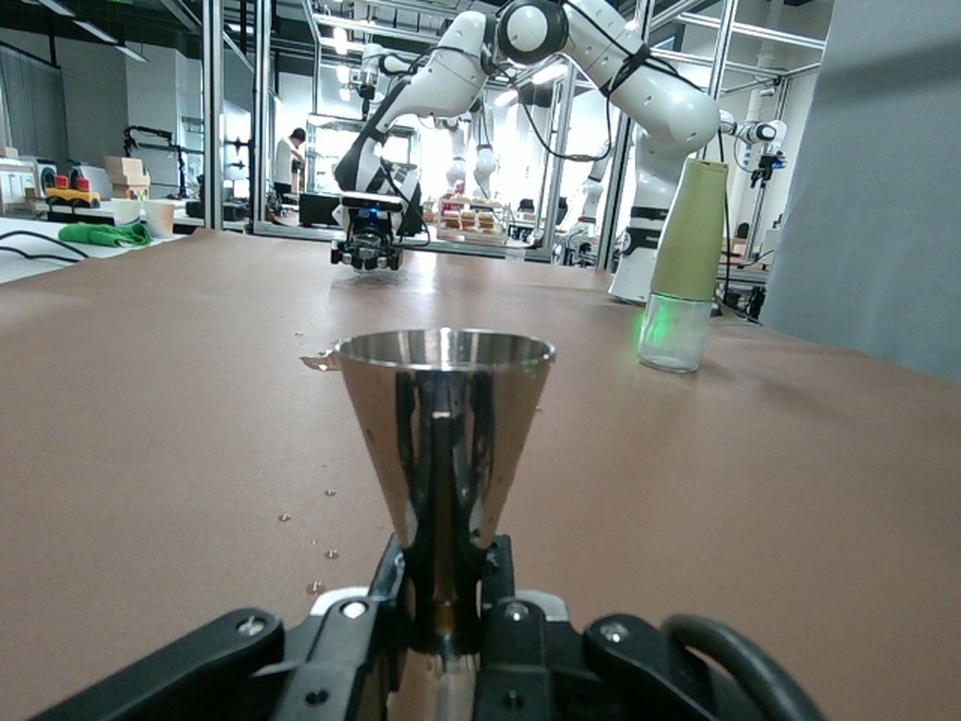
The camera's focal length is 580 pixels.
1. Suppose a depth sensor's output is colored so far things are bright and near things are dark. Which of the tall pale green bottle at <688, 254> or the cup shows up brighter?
The cup
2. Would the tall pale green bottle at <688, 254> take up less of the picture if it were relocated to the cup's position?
Yes
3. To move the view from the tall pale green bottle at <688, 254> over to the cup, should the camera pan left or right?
Left
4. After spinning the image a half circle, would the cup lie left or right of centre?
Right
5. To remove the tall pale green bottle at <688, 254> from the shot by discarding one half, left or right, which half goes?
Right
